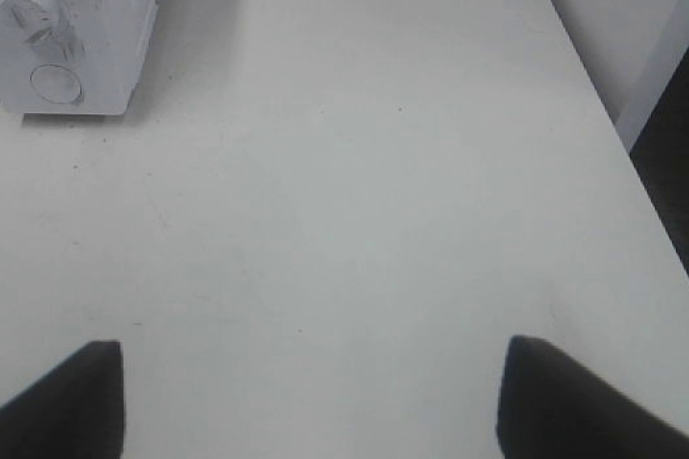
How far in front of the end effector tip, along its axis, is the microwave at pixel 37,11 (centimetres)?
I'd say 35.0 centimetres.
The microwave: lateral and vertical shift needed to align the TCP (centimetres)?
The move is 17.1 centimetres left and 4.3 centimetres up.
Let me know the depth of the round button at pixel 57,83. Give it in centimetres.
Estimated at 48.9 centimetres.
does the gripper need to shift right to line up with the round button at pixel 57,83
No
